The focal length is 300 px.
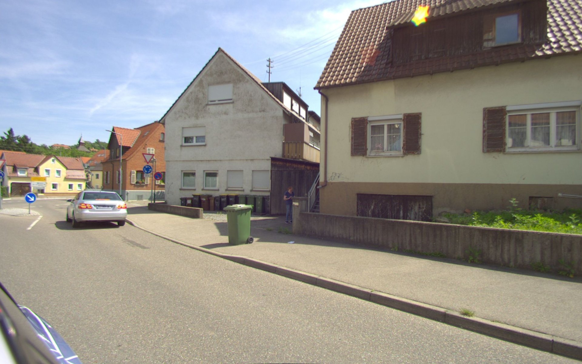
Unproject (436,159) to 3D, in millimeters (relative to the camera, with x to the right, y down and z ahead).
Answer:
(4781, -682, 9649)

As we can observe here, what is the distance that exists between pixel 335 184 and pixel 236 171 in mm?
10404

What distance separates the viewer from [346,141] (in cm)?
1101

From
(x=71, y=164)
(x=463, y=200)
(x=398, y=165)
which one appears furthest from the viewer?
(x=71, y=164)

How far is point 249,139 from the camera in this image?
780 inches

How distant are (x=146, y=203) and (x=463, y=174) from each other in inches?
1374

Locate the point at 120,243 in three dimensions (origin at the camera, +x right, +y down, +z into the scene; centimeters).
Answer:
(-519, 190, 948)

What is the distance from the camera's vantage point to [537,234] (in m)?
5.31

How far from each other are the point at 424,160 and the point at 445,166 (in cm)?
64

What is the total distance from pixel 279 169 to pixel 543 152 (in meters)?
11.8

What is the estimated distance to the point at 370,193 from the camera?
10558 millimetres

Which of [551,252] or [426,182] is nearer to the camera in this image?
[551,252]

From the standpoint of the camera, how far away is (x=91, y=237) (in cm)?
1063

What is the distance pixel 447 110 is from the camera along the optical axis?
9.54 meters

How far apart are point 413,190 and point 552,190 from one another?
3.54 m

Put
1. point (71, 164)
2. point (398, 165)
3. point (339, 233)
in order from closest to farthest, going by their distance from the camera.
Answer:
point (339, 233) < point (398, 165) < point (71, 164)

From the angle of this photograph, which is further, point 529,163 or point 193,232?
point 193,232

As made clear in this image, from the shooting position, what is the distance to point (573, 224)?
670cm

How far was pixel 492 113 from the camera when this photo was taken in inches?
355

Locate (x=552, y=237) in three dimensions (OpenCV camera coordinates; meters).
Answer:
(4.54, 0.93, 5.17)

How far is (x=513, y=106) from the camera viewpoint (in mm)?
8804

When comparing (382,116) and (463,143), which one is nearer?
(463,143)

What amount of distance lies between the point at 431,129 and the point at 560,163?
3375mm
